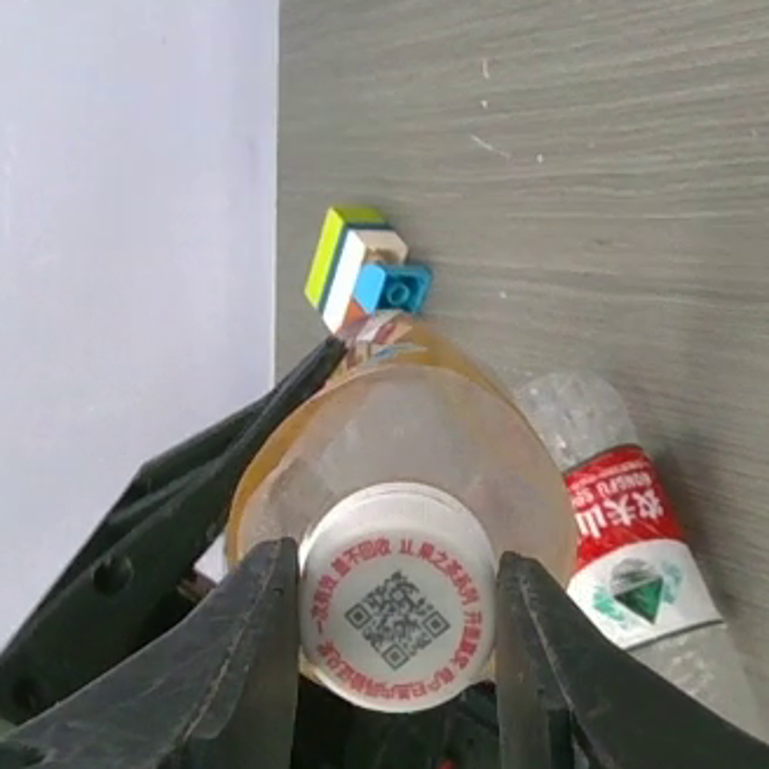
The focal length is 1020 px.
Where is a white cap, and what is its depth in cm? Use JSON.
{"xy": [395, 603], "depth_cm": 14.3}
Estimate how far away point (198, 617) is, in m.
0.113
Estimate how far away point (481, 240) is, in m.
0.550
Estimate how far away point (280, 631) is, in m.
0.125
